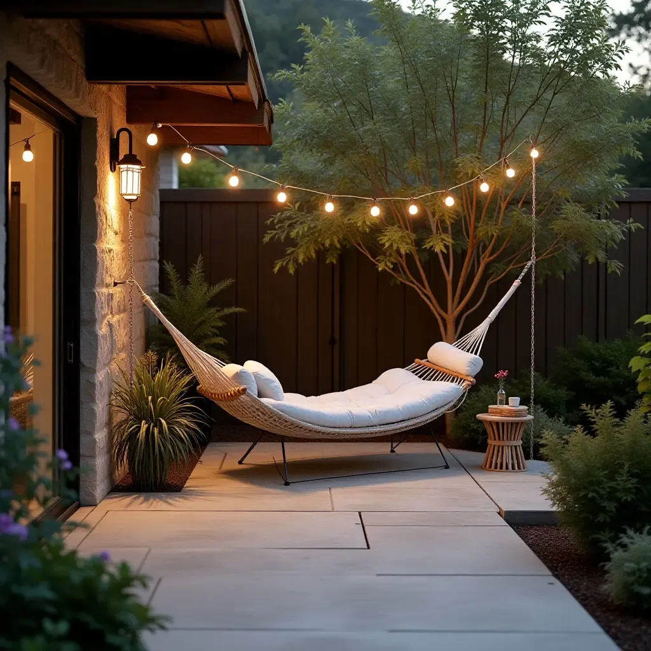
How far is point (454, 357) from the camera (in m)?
6.246
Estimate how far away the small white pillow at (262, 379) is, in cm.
553.5
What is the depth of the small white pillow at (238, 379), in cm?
537.1
